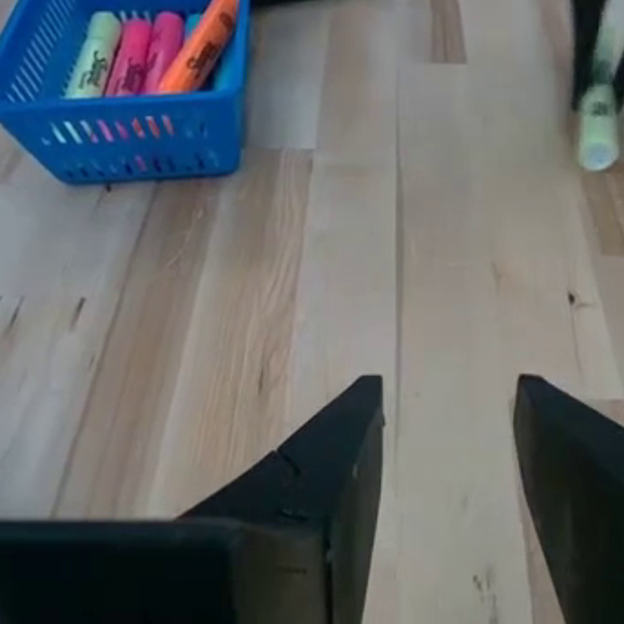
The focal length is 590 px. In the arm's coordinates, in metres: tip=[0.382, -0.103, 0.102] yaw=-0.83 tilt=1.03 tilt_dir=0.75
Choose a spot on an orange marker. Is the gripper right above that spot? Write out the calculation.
Orange marker: pixel (220, 19)
Going straight down, the gripper lands at: (439, 567)
Offset right in the picture ≈ -0.108 m
Offset up in the picture ≈ 0.267 m
Picture right, in the arm's axes = (cos(yaw), sin(yaw)) = (cos(-0.83), sin(-0.83)) = (0.675, -0.738)
Picture up, in the arm's axes = (-sin(yaw), cos(yaw)) = (0.738, 0.675)
Move = offset right × picture right + offset up × picture up = -0.108 × (0.675, -0.738) + 0.267 × (0.738, 0.675) = (0.124, 0.260) m
Goal = tip + move = (0.382, -0.103) + (0.124, 0.260) = (0.506, 0.157) m
Distance to move = √(0.124² + 0.260²) = 0.288 m
Lined up (within 0.02 m)? 0.288 ≥ 0.02, so no
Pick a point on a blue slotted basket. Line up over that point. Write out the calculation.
Blue slotted basket: pixel (144, 136)
Going straight down, the gripper lands at: (439, 567)
Offset right in the picture ≈ -0.128 m
Offset up in the picture ≈ 0.174 m
Picture right, in the arm's axes = (cos(yaw), sin(yaw)) = (cos(-0.83), sin(-0.83)) = (0.675, -0.738)
Picture up, in the arm's axes = (-sin(yaw), cos(yaw)) = (0.738, 0.675)
Move = offset right × picture right + offset up × picture up = -0.128 × (0.675, -0.738) + 0.174 × (0.738, 0.675) = (0.042, 0.212) m
Goal = tip + move = (0.382, -0.103) + (0.042, 0.212) = (0.424, 0.109) m
Distance to move = √(0.042² + 0.212²) = 0.216 m
Lined up to begin with (within 0.02 m)? 0.216 ≥ 0.02, so no
